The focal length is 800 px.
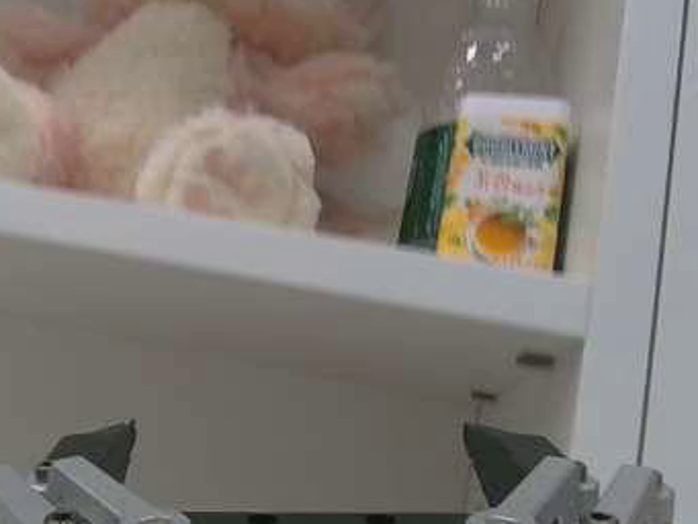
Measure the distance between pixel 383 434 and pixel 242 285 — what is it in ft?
0.76

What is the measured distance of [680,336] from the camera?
0.24 metres

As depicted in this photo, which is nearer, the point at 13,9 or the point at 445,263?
the point at 445,263

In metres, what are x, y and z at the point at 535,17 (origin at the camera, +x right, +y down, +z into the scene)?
(0.088, -0.116, 0.391)

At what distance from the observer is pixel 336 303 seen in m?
0.26

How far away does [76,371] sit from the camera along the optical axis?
0.48 metres

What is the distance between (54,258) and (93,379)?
21.6cm

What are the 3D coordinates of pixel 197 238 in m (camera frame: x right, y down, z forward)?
(-0.049, -0.008, 0.253)

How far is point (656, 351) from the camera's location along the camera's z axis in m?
0.24

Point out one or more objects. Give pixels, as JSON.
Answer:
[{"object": "clear plastic drink bottle", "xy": [496, 132]}]

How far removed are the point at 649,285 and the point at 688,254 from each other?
0.01 meters

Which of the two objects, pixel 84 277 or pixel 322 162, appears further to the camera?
pixel 322 162

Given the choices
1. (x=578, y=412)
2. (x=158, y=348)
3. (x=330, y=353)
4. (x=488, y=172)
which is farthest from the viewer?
(x=158, y=348)

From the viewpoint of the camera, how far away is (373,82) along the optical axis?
40.7 centimetres

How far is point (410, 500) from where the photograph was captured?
460mm

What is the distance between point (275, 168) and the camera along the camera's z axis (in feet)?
0.98

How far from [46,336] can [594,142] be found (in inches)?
13.92

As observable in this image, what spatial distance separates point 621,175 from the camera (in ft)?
0.84
